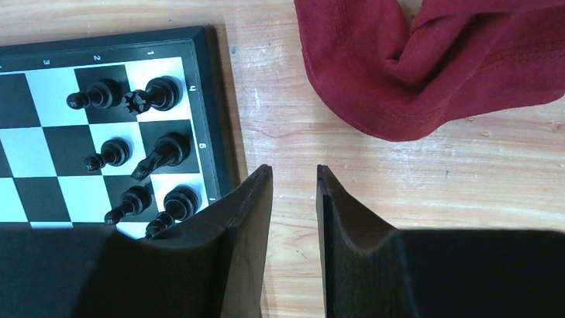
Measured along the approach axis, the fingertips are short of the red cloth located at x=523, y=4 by 21mm.
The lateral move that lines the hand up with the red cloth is 77mm right.
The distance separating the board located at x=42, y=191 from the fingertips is 172mm.
